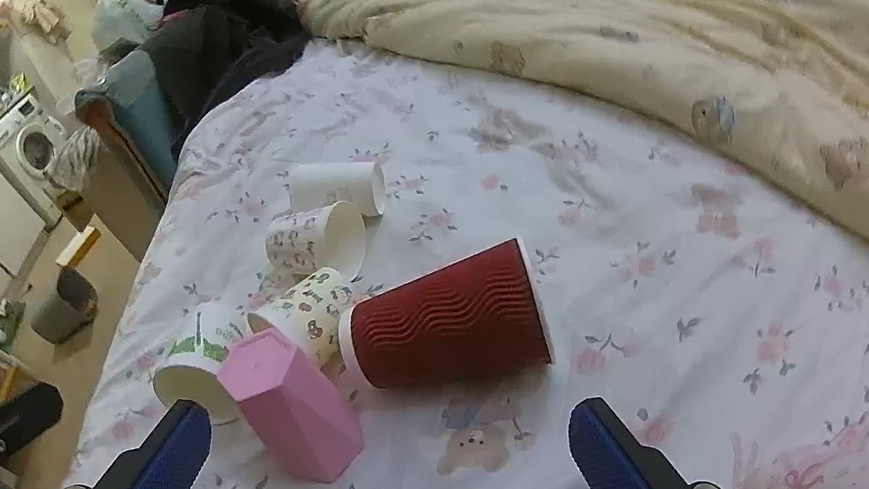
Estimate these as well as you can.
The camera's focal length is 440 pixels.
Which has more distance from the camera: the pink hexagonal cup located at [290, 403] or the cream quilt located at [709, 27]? cream quilt
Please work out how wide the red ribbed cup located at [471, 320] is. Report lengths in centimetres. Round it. 7
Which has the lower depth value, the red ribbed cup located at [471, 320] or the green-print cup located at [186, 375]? red ribbed cup
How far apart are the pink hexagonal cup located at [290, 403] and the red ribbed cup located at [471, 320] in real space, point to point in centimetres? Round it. 11
